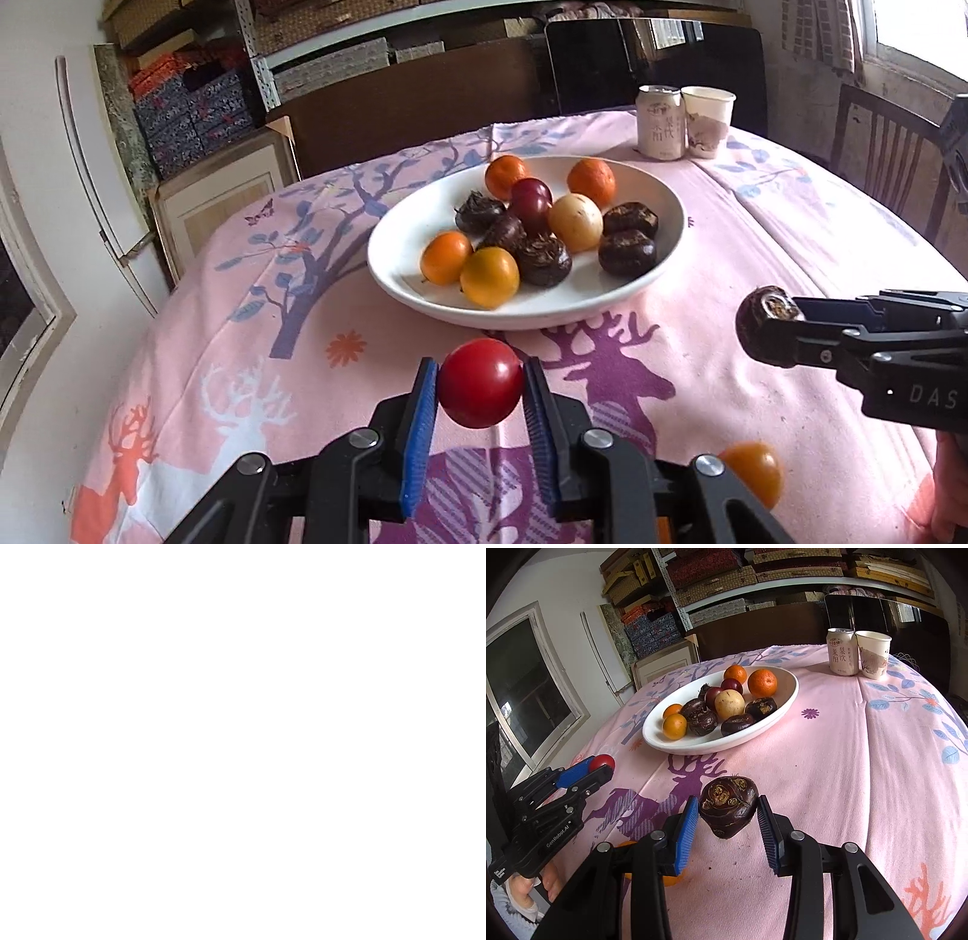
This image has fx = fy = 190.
Q1. How far is point (857, 821) from me, looking through this camera? No need to be exact.
A1. 114 mm

Q2. Camera distance of point (665, 837)? No need to be exact.
A2. 76 mm

Q3. Let me check the distance from the drink can at (843, 651) to the pink deer-print cloth at (847, 759). No need to be exact.
A3. 229 mm

